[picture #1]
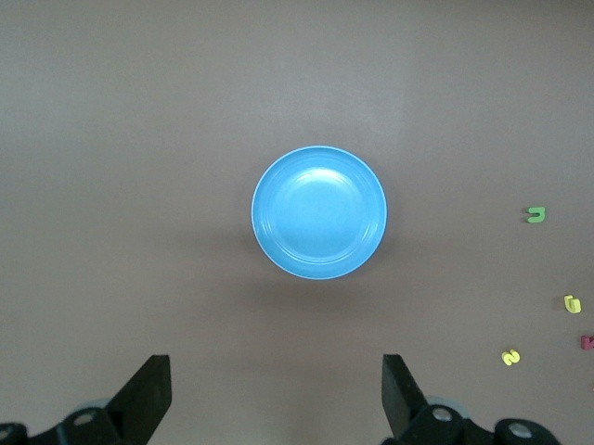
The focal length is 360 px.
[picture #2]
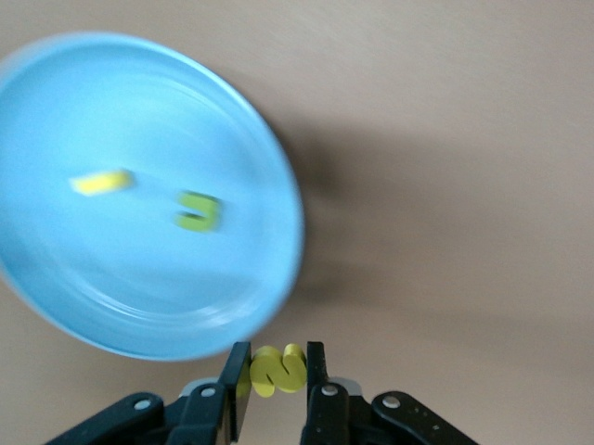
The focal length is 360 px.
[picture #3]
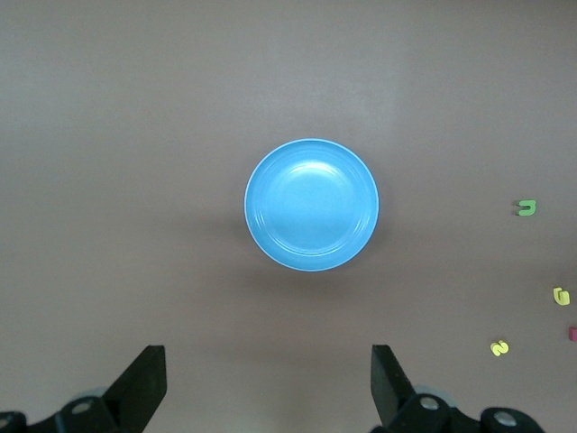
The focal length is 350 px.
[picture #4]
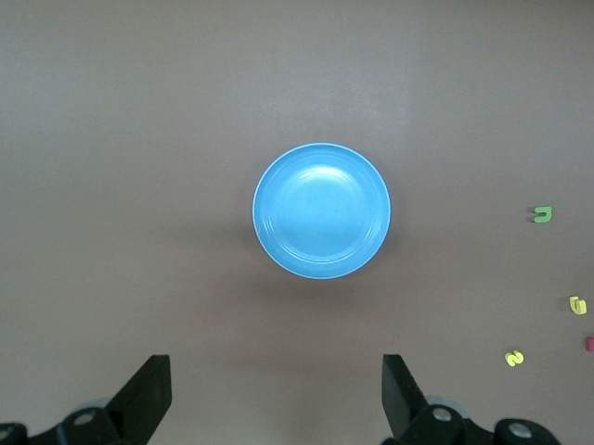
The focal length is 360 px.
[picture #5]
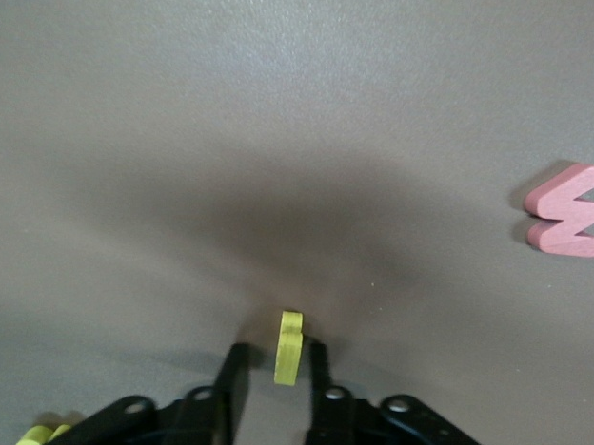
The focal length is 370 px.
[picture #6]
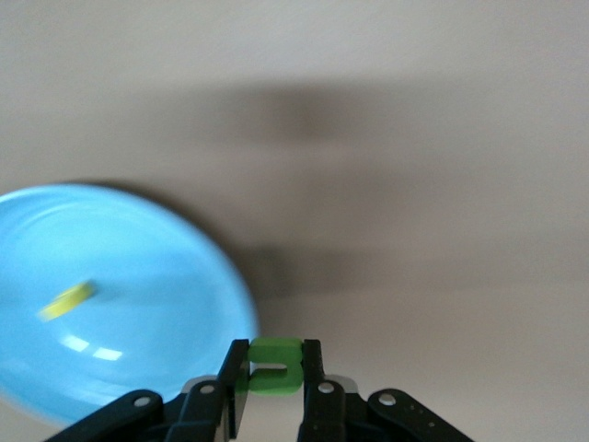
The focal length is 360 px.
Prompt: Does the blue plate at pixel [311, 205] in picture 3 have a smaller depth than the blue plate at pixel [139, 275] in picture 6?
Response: No.

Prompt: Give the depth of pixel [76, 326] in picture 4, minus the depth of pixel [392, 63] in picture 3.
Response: 96 mm.

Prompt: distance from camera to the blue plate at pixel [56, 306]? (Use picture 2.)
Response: About 238 mm.

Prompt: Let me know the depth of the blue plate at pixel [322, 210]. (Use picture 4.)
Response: About 533 mm.

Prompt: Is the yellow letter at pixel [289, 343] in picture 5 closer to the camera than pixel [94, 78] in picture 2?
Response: Yes.

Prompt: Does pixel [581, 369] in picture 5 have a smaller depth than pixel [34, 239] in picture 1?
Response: Yes.

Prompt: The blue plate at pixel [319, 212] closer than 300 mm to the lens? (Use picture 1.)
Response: No.

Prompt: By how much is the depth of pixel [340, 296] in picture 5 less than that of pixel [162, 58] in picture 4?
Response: 358 mm.

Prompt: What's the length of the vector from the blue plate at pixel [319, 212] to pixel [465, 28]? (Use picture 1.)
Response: About 328 mm.

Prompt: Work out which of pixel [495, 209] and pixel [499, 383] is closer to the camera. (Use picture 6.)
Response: Pixel [495, 209].

